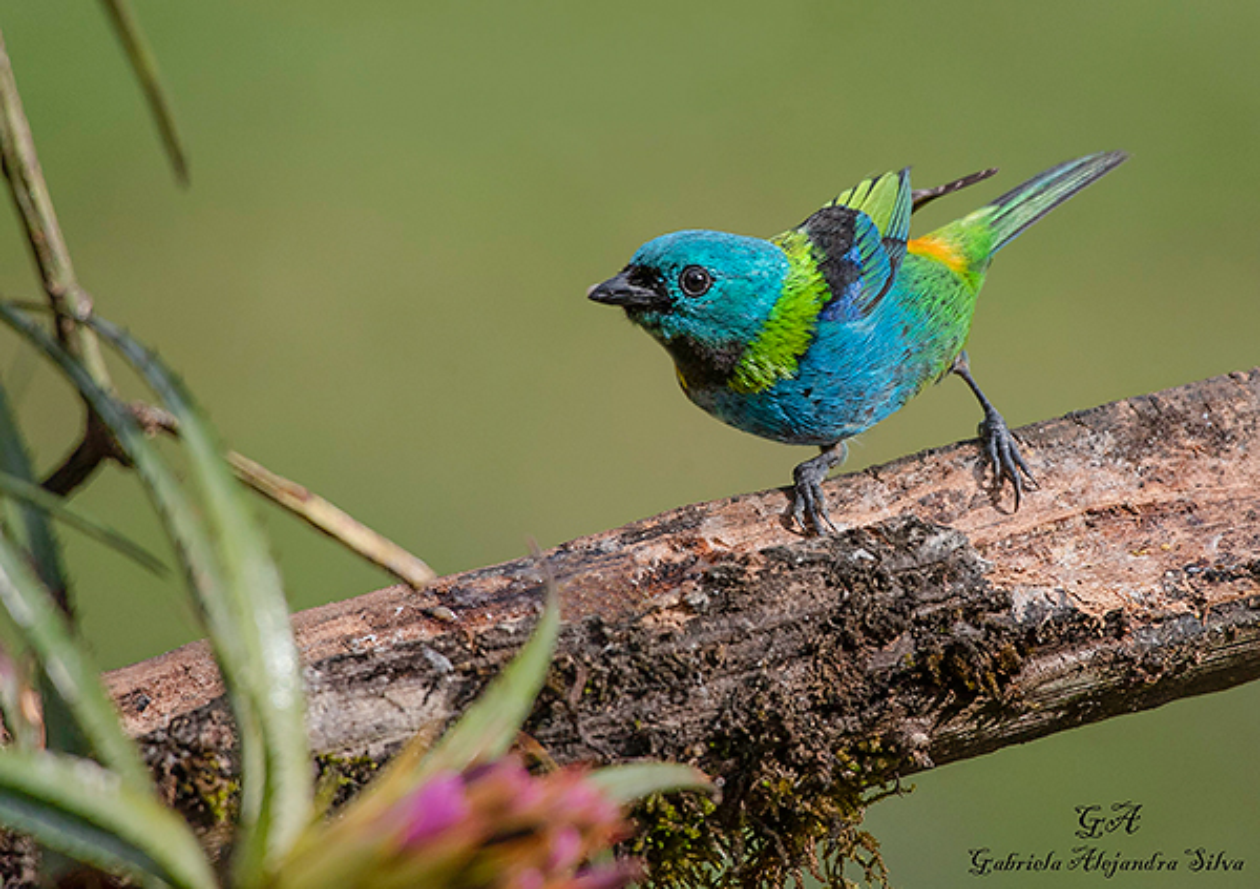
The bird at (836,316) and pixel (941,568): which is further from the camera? The bird at (836,316).
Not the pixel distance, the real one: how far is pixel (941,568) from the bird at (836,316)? 11.2 cm.
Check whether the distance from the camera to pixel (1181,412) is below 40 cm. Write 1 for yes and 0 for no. 1
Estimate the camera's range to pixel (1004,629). 27.7 cm.
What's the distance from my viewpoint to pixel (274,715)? 20.9 cm.
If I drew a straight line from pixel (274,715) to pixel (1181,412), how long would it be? 19.4 cm.
